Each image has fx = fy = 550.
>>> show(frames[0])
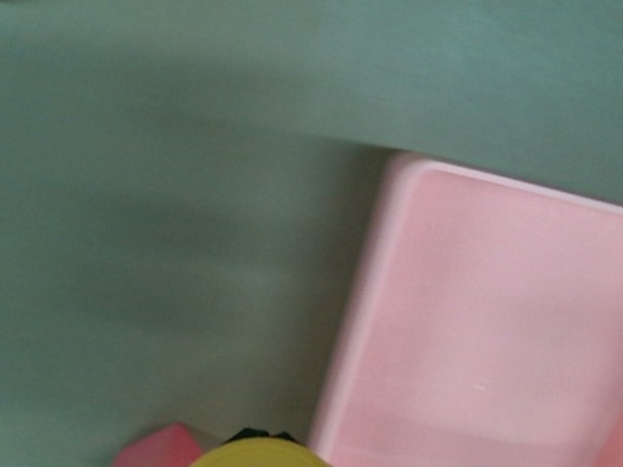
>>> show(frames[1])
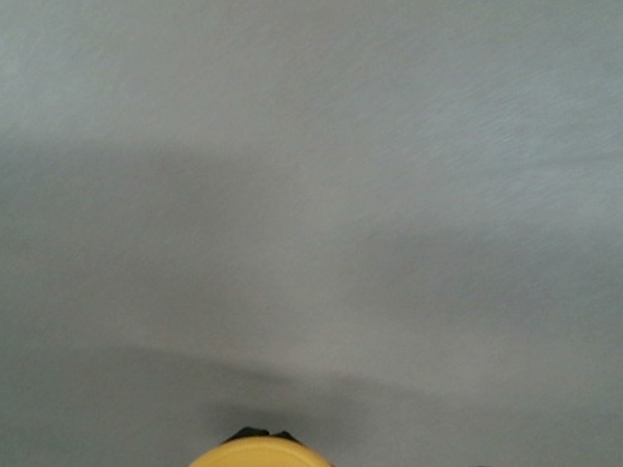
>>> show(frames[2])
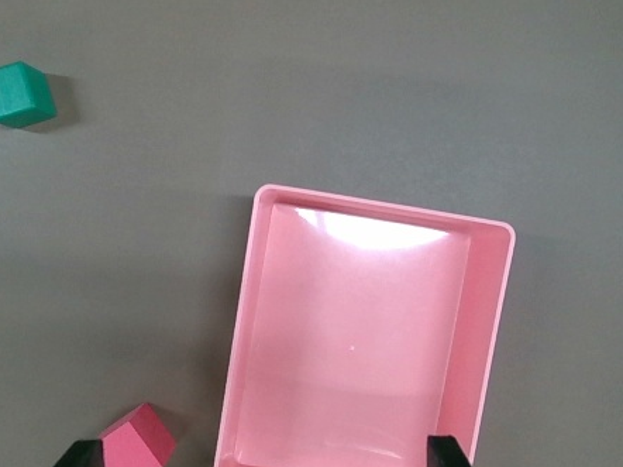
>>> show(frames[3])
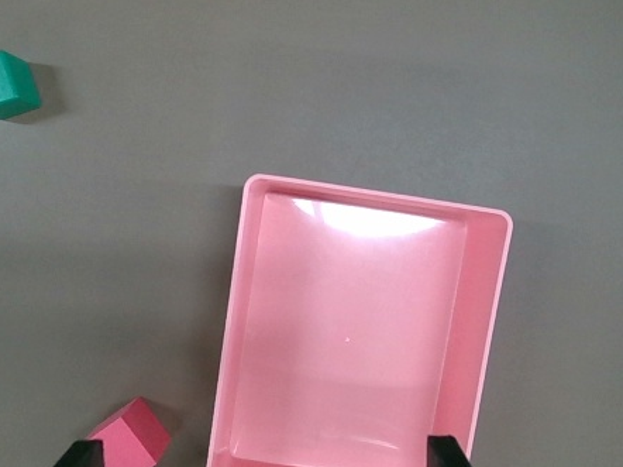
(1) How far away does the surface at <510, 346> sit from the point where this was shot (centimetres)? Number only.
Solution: 59.0
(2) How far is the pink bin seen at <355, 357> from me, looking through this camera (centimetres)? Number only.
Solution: 58.8
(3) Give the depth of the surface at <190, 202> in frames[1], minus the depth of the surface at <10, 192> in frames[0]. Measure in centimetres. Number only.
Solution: -18.8
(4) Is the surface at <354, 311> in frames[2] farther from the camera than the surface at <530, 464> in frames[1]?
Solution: yes
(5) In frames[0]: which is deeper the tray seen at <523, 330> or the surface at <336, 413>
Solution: tray seen at <523, 330>
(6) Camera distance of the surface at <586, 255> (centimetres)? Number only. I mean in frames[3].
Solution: 58.4
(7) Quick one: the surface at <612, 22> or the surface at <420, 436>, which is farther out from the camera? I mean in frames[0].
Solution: surface at <420, 436>
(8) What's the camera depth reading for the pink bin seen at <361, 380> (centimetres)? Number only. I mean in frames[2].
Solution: 59.8
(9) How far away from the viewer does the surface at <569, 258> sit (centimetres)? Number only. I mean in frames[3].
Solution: 58.4
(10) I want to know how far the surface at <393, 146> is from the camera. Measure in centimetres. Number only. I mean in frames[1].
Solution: 18.2
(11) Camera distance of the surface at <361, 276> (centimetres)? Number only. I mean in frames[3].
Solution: 58.2
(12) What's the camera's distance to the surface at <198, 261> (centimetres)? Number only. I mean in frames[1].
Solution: 18.4
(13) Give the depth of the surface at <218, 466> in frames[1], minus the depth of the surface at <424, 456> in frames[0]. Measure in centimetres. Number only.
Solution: -31.1
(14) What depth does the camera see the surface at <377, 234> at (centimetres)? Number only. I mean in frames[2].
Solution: 59.1
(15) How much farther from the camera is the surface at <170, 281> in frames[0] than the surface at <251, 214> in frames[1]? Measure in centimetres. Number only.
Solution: 20.4
